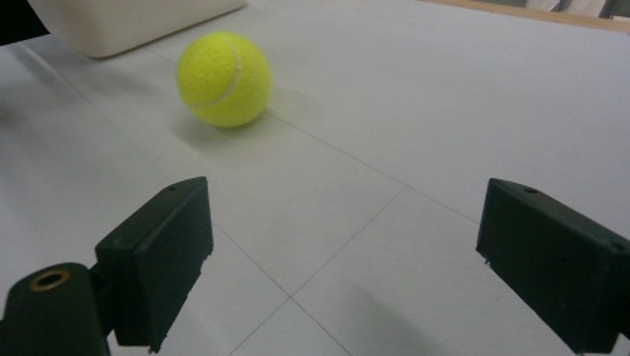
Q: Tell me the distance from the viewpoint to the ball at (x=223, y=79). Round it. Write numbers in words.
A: twenty-one centimetres
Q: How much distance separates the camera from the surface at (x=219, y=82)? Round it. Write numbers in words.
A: twenty-one centimetres
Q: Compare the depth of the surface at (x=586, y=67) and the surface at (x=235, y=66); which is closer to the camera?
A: the surface at (x=235, y=66)
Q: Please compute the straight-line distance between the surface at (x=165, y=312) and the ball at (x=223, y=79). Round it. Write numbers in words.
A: seventeen centimetres
